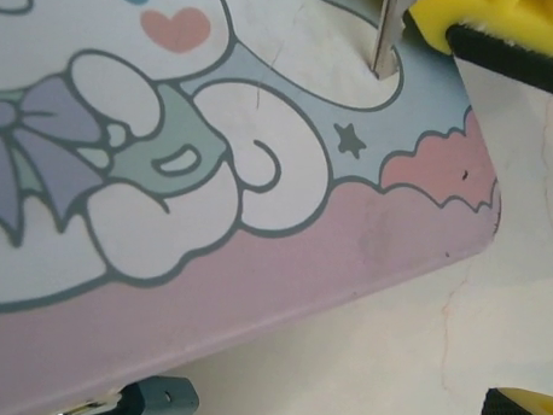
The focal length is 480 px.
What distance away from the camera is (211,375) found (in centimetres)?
12.5

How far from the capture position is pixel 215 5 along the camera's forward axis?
6.4 centimetres

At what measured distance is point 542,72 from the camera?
8.1 centimetres

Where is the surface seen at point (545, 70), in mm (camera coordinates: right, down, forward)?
(44, -22, 80)

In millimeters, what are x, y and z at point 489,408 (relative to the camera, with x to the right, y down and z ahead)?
(41, 38, 89)

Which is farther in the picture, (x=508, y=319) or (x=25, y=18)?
(x=508, y=319)

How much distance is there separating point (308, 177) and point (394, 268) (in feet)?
0.059

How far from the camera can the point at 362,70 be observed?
0.252 feet

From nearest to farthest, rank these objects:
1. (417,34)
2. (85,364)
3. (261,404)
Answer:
(85,364) < (417,34) < (261,404)

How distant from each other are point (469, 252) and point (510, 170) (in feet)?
0.636

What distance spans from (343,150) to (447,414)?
0.464ft

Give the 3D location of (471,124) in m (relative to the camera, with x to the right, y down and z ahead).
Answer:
(0.036, -0.015, 0.089)

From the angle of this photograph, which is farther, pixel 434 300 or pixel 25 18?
pixel 434 300

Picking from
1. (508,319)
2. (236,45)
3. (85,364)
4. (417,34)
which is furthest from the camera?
(508,319)

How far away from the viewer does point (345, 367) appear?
152 millimetres

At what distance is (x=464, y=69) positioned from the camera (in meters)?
0.255

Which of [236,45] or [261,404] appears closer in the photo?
[236,45]

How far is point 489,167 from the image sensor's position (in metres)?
0.088

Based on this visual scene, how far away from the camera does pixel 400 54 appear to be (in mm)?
83

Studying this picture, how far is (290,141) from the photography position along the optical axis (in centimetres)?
6.4

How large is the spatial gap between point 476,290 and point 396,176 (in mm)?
151

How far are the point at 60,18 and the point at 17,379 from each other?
37 mm

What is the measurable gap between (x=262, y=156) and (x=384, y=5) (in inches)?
1.34
